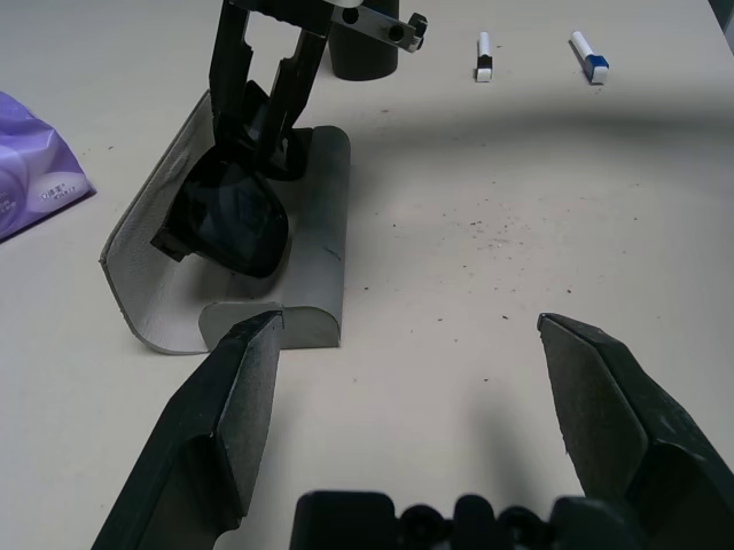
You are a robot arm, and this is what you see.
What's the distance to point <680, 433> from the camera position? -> 2.8 in
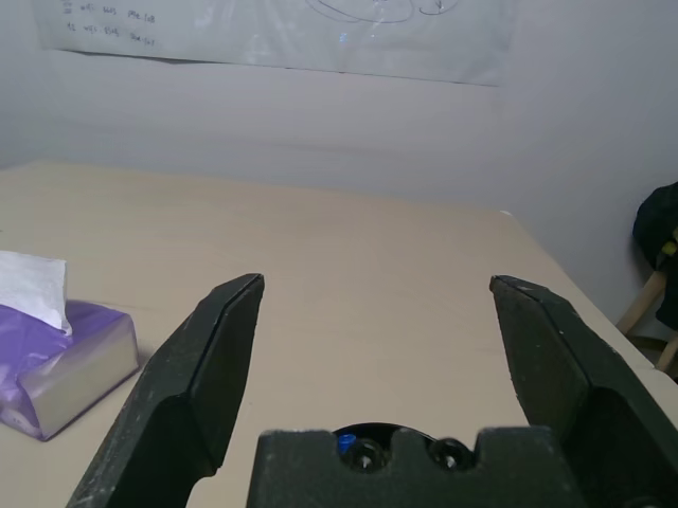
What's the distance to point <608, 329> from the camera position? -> 20.8 in
